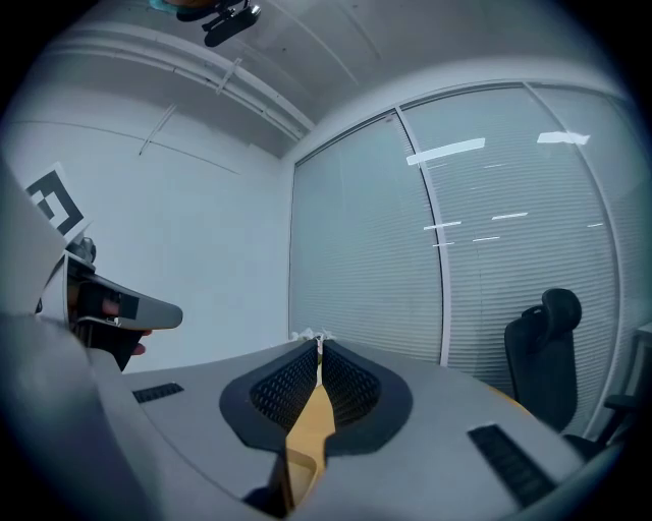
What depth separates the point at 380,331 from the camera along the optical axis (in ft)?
2.445

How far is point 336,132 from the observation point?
101.8 cm

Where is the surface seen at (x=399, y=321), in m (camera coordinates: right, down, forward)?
(0.366, 0.291, 0.694)

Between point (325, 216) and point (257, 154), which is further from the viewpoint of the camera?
point (257, 154)

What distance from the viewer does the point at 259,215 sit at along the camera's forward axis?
1210 millimetres

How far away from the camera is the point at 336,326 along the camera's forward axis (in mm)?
905

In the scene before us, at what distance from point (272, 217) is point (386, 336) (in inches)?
49.44

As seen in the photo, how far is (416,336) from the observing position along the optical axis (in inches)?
25.11

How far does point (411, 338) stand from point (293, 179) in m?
1.495

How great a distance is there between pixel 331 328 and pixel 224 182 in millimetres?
1350

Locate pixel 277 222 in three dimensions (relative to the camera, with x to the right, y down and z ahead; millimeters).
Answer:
(-434, -361, 1324)

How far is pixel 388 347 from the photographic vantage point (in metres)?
0.707

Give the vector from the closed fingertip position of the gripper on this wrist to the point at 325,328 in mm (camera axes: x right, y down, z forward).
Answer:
(4, 374, 846)

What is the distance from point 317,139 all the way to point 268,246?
3.507 feet

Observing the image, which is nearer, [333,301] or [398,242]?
[398,242]

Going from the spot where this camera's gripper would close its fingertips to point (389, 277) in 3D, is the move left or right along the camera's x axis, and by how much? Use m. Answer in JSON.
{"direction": "right", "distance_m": 0.332}

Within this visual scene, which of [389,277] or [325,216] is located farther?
[325,216]

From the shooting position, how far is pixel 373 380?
6.1 centimetres

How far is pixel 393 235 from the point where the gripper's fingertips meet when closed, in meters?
0.763

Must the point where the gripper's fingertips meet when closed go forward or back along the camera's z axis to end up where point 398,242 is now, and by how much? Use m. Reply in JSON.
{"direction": "forward", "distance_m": 0.627}

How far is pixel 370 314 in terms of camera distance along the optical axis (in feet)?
2.586

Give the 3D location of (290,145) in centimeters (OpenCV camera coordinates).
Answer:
(-38.7, -129.9, 143.5)

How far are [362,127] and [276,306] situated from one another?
154.2 cm

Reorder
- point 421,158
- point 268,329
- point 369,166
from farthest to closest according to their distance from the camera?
point 268,329 > point 369,166 > point 421,158

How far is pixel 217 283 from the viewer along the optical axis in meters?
0.938

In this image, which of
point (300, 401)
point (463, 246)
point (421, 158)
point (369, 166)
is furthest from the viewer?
point (369, 166)

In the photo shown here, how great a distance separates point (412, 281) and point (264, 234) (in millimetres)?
1117
